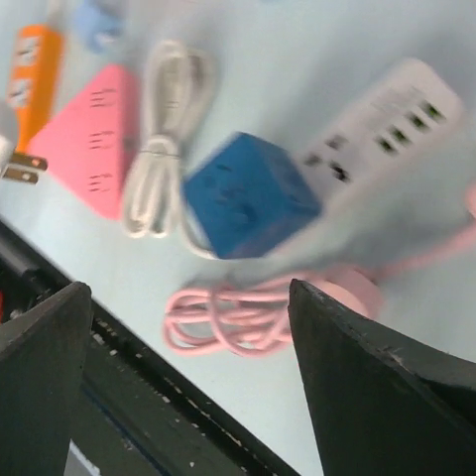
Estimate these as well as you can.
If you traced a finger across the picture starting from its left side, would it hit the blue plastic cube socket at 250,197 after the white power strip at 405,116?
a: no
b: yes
a

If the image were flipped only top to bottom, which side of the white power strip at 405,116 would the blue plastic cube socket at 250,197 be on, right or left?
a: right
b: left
b

